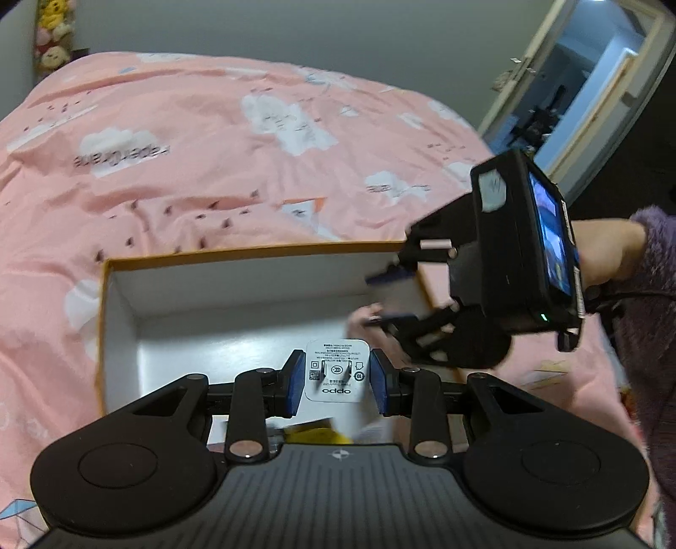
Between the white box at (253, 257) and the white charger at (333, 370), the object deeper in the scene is the white box.
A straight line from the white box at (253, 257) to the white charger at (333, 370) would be 16.8 cm long.
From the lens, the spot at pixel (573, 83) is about 263.5 cm away.
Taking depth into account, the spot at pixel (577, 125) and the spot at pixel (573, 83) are 148.8 cm apart.
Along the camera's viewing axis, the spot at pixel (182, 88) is 48.8 cm out.
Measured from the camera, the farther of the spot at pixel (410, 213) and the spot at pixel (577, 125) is the spot at pixel (577, 125).
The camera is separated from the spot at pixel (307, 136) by 64.2 cm.
